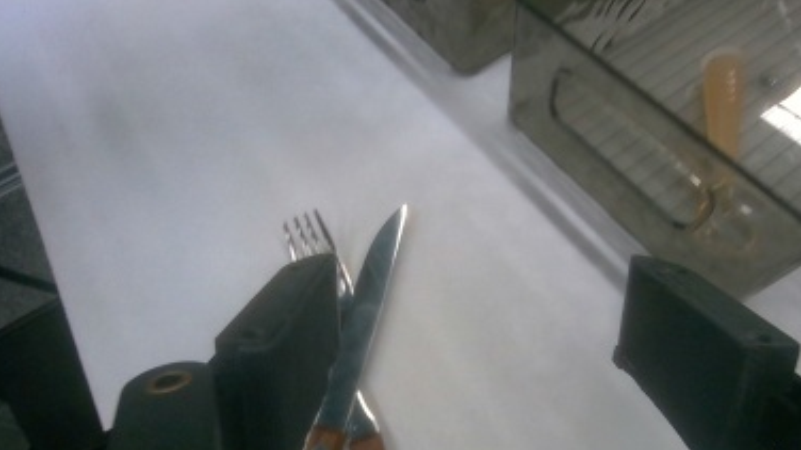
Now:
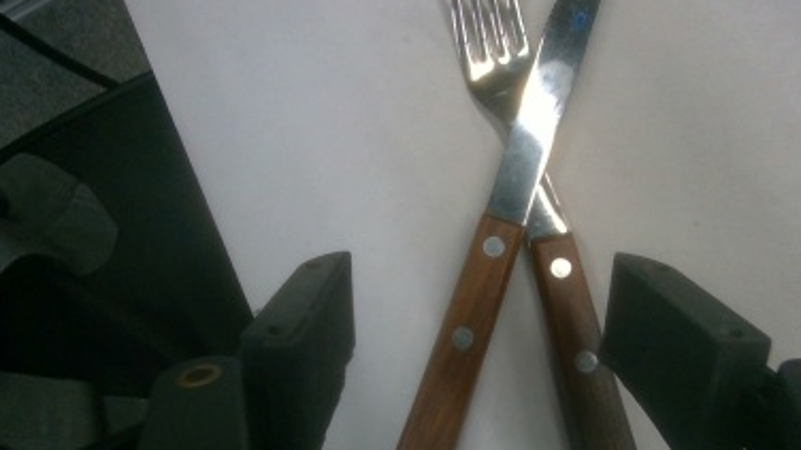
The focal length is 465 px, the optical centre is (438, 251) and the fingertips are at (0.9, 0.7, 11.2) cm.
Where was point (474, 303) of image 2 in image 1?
out of view
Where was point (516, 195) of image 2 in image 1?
[339, 407]
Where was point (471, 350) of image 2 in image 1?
out of view
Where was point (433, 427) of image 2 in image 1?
out of view
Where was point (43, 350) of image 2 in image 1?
out of view
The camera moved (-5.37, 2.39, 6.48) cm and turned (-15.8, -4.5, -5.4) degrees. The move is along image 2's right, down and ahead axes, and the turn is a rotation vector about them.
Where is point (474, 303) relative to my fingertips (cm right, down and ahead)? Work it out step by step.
In image 1: out of view, so can't triangulate
Depth ~ 13.7 cm
Right of the camera = (x - centre x) * depth / focal length = (474 - 438) * 13.7 / 465 = 1.1 cm
Down from the camera = (y - centre y) * depth / focal length = (303 - 251) * 13.7 / 465 = 1.5 cm
Offset = (right, down, depth) - fingertips = (1.1, 1.5, 13.7) - (0.9, 0.7, 11.2) = (0.2, 0.8, 2.5) cm
If I closed now, would that point be between the fingertips? no
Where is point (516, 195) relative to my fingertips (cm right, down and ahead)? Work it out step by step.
In image 1: (339, 407)
Lens distortion: small
Corrected for the turn = (339, 407) rotated by (15.8, 4.5, 5.4) degrees = (373, 265)
Parallax in x = 373 - 516 = -143 px
Pixels from centre = 373 - 438 = -65 px
Depth = (focal length * move right - pixels from centre * move ahead) / parallax = (465 * (-5.37) - (-65) * 6.48) / (-143) = (-2497.05 - (-421.2)) / (-143) = -2075.85 / (-143) = 14.5 cm
Right of the camera = (x - centre x) * depth / focal length = (516 - 438) * 14.5 / 465 = 2.4 cm
Down from the camera = (y - centre y) * depth / focal length = (195 - 251) * 14.5 / 465 = -1.7 cm
Offset = (right, down, depth) - fingertips = (2.4, -1.7, 14.5) - (0.9, 0.7, 11.2) = (1.5, -2.4, 3.3) cm
If I closed now, would that point be between the fingertips? no
